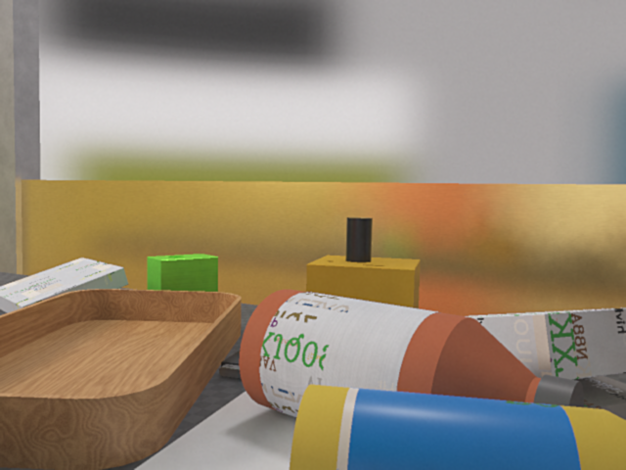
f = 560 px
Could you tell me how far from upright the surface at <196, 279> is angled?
around 0°
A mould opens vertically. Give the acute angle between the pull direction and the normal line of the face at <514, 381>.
around 48°
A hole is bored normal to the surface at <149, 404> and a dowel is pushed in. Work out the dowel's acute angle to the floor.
around 0°
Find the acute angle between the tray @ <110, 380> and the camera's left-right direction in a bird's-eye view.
around 88°
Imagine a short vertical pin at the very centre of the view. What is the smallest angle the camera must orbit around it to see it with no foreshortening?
around 4°
